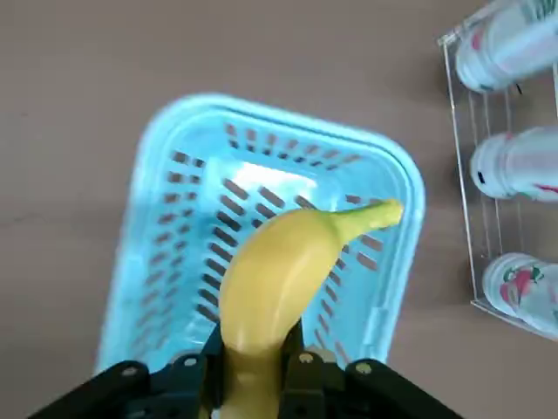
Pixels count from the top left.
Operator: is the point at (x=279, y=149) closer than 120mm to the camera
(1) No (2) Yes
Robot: (1) No
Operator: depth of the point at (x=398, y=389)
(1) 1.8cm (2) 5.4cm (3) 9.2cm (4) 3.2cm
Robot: (3) 9.2cm
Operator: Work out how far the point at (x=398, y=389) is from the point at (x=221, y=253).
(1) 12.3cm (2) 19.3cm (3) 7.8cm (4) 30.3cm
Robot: (4) 30.3cm
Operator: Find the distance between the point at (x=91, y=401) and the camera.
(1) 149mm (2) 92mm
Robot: (2) 92mm
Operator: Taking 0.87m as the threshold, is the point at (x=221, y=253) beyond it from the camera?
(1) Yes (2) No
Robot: (2) No
